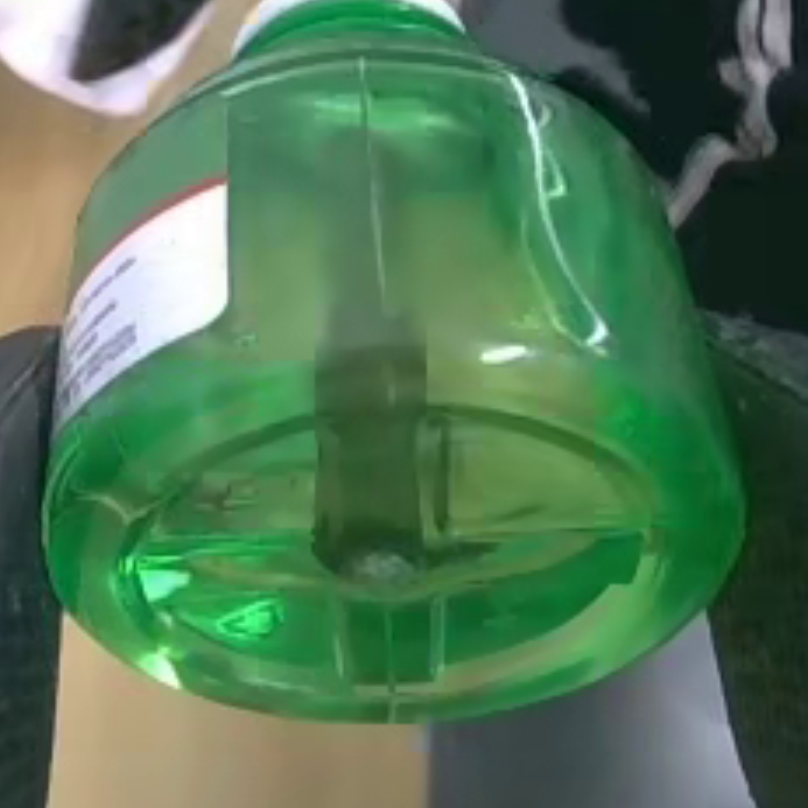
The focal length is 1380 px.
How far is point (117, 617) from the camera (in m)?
0.090
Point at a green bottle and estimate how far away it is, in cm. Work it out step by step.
Pixel: (393, 449)
Endpoints: (64, 344), (701, 344)
Size in pixels = 701 − 64 = 637 px
Real size ≈ 3.9 cm
Distance = focal length × real size ÷ size in pixels = 1380 × 3.9 ÷ 637 = 8.4 cm
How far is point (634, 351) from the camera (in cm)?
7.9
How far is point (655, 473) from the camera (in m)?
0.079
